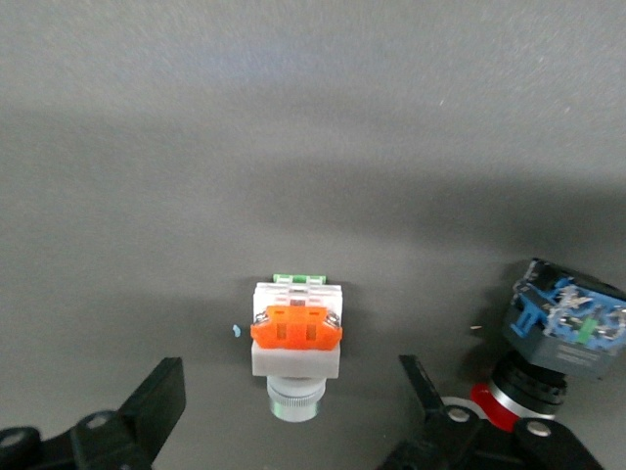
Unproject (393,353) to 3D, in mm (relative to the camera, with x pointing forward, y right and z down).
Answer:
(192, 39, 58)

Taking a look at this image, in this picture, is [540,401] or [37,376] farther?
[37,376]

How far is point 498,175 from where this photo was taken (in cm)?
15.9

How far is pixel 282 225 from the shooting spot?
0.550 feet

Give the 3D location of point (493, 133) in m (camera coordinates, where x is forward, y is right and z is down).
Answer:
(0.153, 0.072, -0.043)

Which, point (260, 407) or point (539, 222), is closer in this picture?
point (539, 222)

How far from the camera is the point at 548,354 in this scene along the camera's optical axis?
0.520 feet

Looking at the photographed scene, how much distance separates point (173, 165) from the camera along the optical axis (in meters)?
0.16

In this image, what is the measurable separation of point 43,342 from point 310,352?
0.458ft

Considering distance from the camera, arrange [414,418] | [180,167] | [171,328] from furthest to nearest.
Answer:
1. [171,328]
2. [180,167]
3. [414,418]

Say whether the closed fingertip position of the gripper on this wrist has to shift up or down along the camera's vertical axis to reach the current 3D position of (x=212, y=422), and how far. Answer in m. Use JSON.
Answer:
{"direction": "down", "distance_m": 0.039}

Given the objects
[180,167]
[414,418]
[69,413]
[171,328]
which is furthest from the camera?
[69,413]

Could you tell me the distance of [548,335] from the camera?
0.16 metres

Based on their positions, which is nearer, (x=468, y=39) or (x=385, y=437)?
(x=468, y=39)

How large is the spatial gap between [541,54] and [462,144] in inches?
1.66

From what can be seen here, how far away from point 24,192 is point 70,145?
32 mm

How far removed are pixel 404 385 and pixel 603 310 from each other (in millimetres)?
89

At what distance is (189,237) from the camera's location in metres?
0.17

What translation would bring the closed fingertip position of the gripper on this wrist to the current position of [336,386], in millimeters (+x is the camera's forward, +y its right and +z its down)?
(35, 21, 15)

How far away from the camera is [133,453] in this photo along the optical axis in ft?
0.28

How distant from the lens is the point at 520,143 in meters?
0.15

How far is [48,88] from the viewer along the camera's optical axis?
148mm

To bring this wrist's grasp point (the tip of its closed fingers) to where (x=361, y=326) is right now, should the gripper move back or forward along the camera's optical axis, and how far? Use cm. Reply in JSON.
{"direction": "forward", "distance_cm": 2.2}

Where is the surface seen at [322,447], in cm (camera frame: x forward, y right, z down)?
(21.5, 0.4, 11.9)

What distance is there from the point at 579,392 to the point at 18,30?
303 millimetres

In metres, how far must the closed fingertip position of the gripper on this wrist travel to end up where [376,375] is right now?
0.05

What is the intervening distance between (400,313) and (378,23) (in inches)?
4.92
